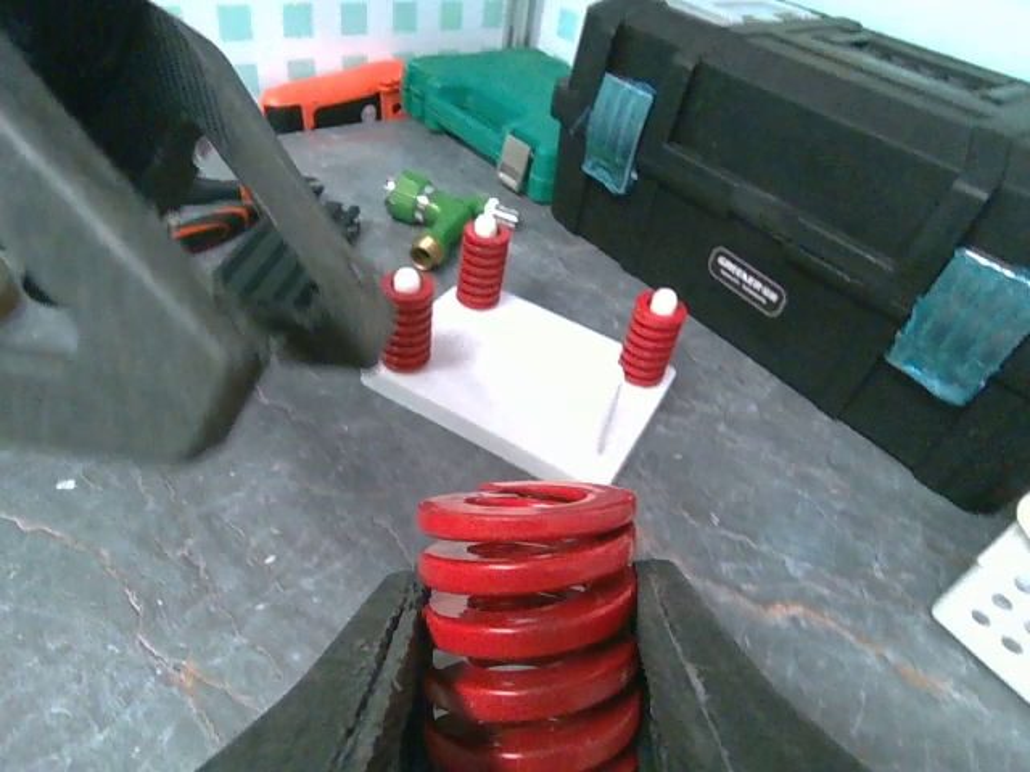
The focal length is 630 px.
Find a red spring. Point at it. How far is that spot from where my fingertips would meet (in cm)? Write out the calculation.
Where the fingertips would meet: at (516, 598), depth ≈ 9.6 cm
Red spring: at (531, 578), depth ≈ 7.6 cm
Ahead = object depth - fingertip depth = 7.6 - 9.6 = -2.0 cm
Right of the fingertips ≈ 0.2 cm
Down from the fingertips ≈ -0.9 cm
Straight-line distance = sqrt(ahead^2 + right^2 + down^2) = sqrt((-2.0)^2 + 0.2^2 + (-0.9)^2) = 2.2 cm
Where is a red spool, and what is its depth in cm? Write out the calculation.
Location: (485, 253)
Edge pixels: (461, 263), (504, 268)
Size in pixels = sqrt((504 - 461)^2 + (268 - 263)^2) = 43 px
Physical size ≈ 2.7 cm
Distance = focal length * physical size / size in pixels = 630 * 2.7 / 43 = 39.6 cm
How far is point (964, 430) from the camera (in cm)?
33.1
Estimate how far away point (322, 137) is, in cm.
59.4
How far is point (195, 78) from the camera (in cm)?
12.7
